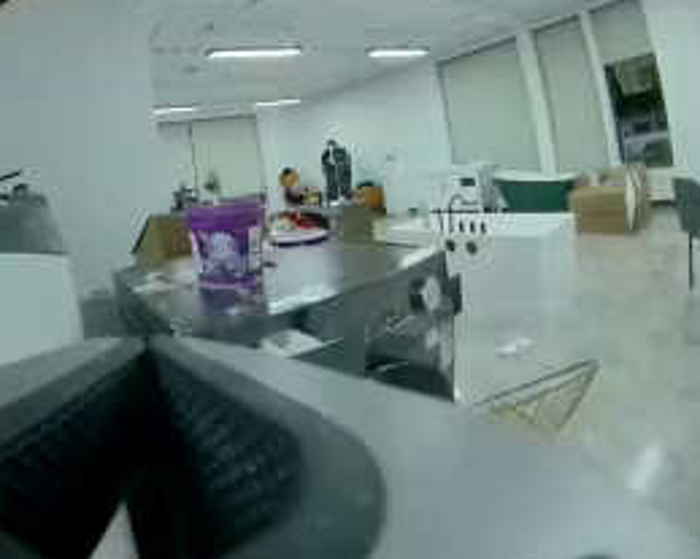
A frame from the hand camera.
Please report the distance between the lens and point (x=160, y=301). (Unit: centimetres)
~71.4 cm
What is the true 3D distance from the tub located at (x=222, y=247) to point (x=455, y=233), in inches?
~121.3 in
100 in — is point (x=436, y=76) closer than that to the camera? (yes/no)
no
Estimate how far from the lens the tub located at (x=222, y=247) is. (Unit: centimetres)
~76.4 cm
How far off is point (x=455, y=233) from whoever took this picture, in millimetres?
~3630 mm
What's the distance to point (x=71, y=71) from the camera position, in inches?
~53.4 in
